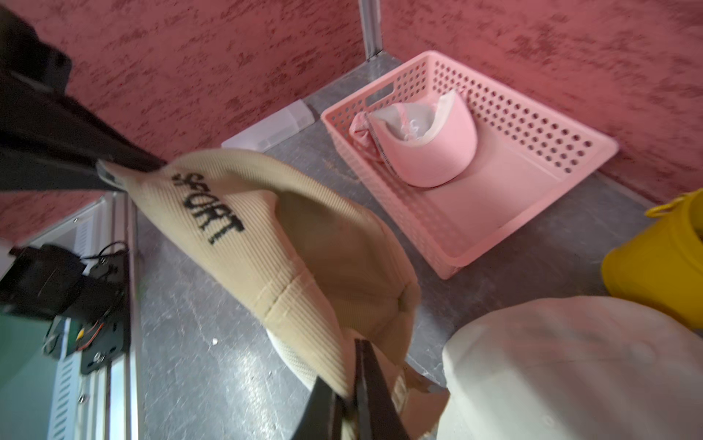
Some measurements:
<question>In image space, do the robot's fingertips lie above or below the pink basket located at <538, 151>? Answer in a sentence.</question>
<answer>In the picture, the robot's fingertips are below the pink basket located at <538, 151>.</answer>
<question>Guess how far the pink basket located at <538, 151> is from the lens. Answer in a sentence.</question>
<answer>In this image, the depth of the pink basket located at <538, 151> is roughly 381 millimeters.</answer>
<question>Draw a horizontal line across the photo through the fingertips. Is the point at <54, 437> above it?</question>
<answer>No.</answer>
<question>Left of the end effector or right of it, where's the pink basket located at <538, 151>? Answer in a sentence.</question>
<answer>To bring the tool in line with the pink basket located at <538, 151>, nudge it right.</answer>
